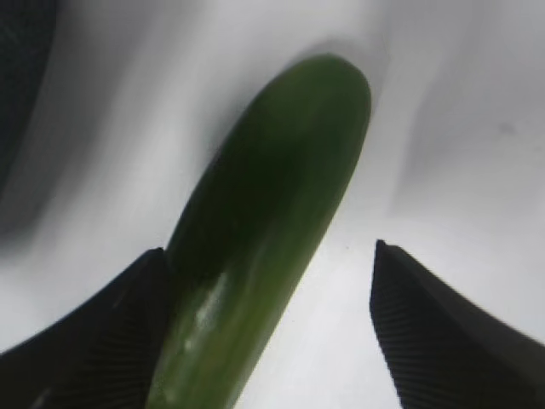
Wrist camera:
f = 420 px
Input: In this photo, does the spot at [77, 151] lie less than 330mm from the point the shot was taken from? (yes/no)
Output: Yes.
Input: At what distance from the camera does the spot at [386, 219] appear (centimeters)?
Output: Roughly 16.3cm.
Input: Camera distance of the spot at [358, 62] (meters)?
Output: Roughly 0.154m.
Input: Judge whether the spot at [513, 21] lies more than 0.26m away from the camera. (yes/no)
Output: No.
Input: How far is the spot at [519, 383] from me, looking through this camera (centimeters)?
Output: Roughly 6.1cm.
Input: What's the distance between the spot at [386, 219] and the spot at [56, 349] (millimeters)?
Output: Roughly 123mm.
